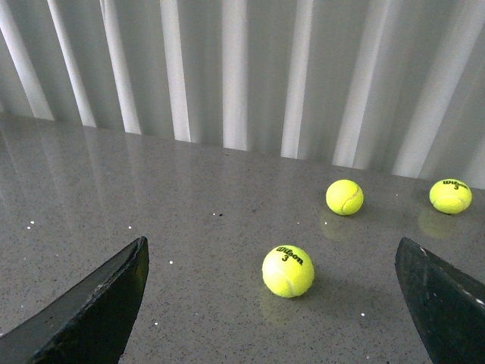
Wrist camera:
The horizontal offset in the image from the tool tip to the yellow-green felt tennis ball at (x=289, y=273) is 5 centimeters right.
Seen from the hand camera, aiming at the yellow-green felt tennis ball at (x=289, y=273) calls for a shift down.
